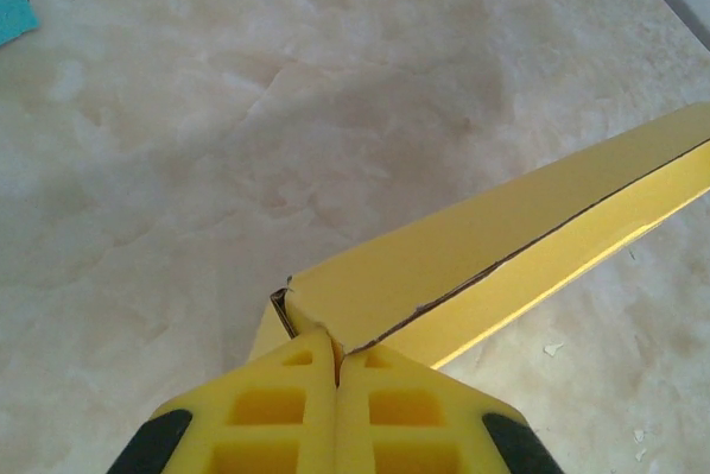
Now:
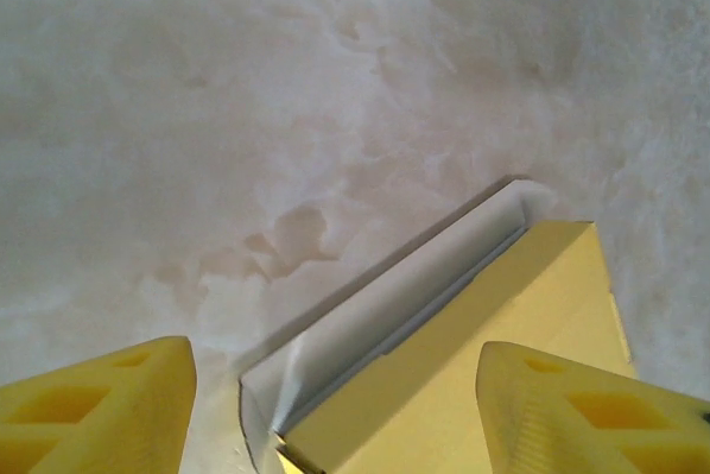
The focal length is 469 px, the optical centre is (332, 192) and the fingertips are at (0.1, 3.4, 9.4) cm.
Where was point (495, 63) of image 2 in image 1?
[425, 144]
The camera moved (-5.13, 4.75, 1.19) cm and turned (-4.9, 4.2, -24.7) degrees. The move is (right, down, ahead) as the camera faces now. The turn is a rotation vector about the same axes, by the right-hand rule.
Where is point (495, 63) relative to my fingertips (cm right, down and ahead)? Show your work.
Match in image 1: (425, 144)
Lens distortion: small
With the camera's turn undone = (425, 144) rotated by (4.9, -4.2, 24.7) degrees = (411, 141)
Shift in x = 411 − 495 = -84 px
Pixels from centre = 411 − 332 = 79 px
Depth = (focal length × move right − pixels from centre × move ahead) / shift = (469 × (-5.13) − 79 × 1.19) / (-84) = (-2405.97 − 94.01) / (-84) = -2499.98 / (-84) = 29.8 cm
Right of the camera = (x − centre x) × depth / focal length = (495 − 332) × 29.8 / 469 = 10.4 cm
Down from the camera = (y − centre y) × depth / focal length = (63 − 192) × 29.8 / 469 = -8.2 cm
Offset = (right, down, depth) − fingertips = (10.4, -8.2, 29.8) − (0.1, 3.4, 9.4) = (10.3, -11.6, 20.4) cm
Would closing now pinch that exact spot? no
